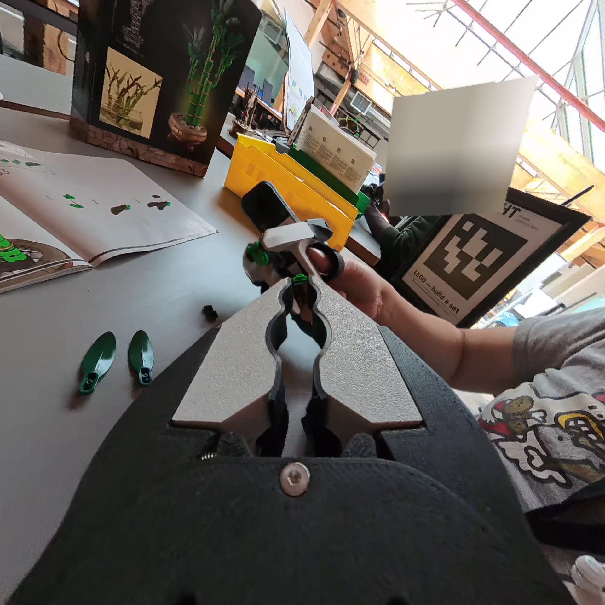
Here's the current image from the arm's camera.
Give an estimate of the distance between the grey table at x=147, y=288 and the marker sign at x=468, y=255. 62.2 centimeters
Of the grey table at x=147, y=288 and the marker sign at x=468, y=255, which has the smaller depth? the grey table
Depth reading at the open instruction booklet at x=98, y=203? 27.9 centimeters
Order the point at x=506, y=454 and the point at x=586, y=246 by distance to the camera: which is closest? the point at x=506, y=454
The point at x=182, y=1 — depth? 31.7 centimeters
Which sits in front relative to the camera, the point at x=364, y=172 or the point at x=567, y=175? the point at x=364, y=172
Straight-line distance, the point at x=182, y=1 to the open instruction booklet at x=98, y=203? 28.0 centimeters
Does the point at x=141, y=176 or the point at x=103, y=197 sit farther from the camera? the point at x=141, y=176
